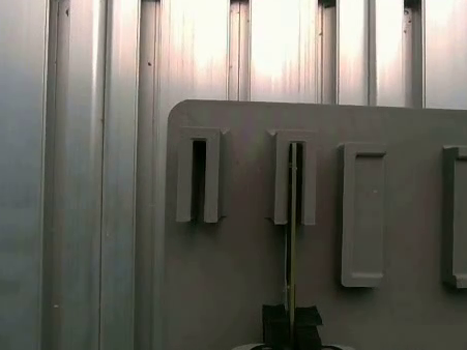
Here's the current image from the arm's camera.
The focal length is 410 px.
If this picture were rotated 180 degrees, would the wider rectangular block at (361, 216) end up to the right or left of the slotted block at (279, 183)?
Left
If someone pokes the left side of the wider rectangular block at (361, 216) from the camera's perspective, does it slide farther or closer with respect to the slotted block at (279, 183)?
Farther
